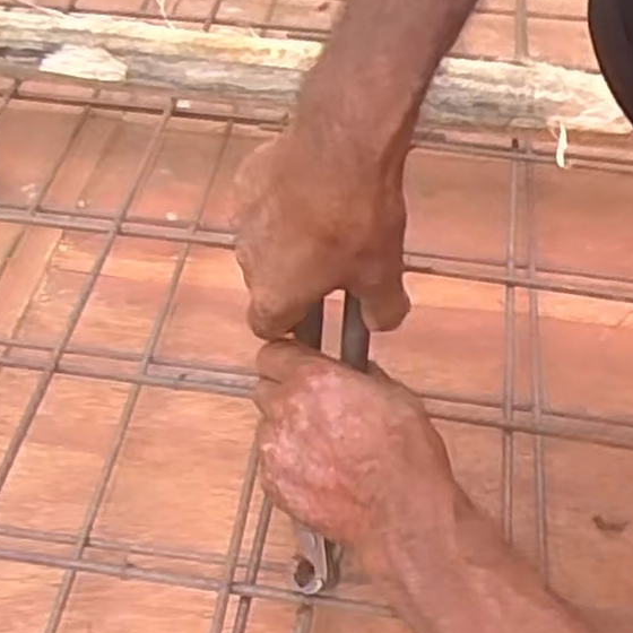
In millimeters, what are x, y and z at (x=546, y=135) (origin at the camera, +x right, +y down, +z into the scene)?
(191, -150, 694)

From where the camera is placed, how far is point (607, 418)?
0.612m

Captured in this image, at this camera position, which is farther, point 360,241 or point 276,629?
point 276,629

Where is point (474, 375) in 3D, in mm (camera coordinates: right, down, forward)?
(122, 46, 636)

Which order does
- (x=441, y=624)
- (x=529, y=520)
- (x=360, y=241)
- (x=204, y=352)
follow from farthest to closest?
(x=204, y=352) > (x=529, y=520) > (x=360, y=241) > (x=441, y=624)

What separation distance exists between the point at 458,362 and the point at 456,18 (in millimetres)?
363

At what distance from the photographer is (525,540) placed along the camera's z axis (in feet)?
1.814

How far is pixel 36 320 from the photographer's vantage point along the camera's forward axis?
65.4cm

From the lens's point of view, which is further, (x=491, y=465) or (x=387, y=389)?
(x=491, y=465)

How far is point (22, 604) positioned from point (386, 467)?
0.922 ft

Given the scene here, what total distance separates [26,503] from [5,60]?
14.98 inches

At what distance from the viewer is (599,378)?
0.648 metres

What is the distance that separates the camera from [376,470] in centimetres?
37.8

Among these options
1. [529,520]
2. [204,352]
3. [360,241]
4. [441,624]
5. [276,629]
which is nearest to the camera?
[441,624]

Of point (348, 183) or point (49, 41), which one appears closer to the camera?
point (348, 183)

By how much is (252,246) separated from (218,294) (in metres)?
0.300

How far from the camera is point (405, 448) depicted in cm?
38.3

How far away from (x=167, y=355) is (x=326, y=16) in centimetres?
52.2

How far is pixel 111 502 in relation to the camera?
0.555 meters

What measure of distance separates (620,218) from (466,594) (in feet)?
1.798

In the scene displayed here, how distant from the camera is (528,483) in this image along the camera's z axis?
22.81 inches

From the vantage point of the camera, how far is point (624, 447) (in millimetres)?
596

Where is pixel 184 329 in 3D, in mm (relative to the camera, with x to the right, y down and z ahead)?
(-105, 11, 660)
